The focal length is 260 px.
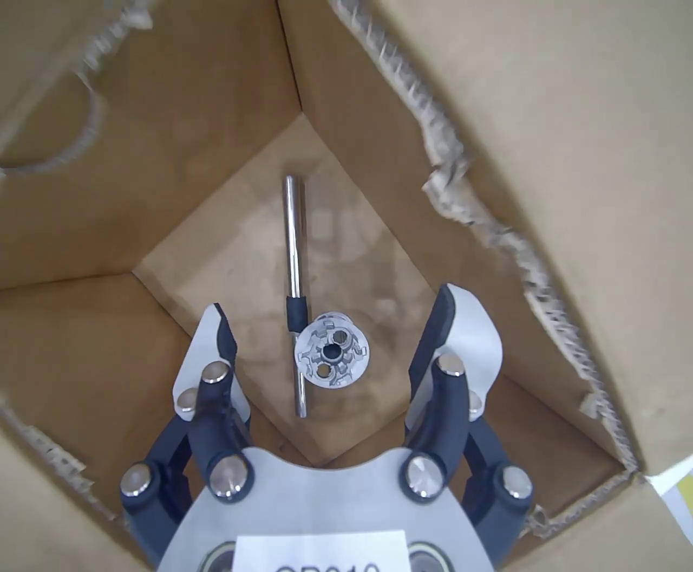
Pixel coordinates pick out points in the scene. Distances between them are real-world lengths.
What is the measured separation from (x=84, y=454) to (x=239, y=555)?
15.6 cm

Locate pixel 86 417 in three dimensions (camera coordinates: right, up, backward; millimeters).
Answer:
(-151, -80, -148)

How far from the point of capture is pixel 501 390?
0.744 ft

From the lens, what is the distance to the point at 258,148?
233mm

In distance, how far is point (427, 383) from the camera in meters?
0.081

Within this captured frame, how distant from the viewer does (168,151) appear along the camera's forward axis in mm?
160

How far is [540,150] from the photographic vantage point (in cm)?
8.9

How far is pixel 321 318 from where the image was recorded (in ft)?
0.713

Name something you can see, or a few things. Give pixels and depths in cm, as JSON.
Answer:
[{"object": "steel rod", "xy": [293, 242], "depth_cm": 24.2}, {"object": "small flanged metal disc", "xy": [332, 357], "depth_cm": 21.5}]

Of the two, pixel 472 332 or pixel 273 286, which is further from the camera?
pixel 273 286

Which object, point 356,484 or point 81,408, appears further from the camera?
point 81,408

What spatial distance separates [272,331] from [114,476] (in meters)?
0.150

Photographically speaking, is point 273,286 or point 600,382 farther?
point 273,286

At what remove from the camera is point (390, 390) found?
27.7 centimetres

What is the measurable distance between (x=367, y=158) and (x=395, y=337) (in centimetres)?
17.3

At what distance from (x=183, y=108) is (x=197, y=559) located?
0.187 metres

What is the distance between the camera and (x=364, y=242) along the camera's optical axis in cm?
25.4

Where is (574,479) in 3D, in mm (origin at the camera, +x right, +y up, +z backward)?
(135, -112, -138)
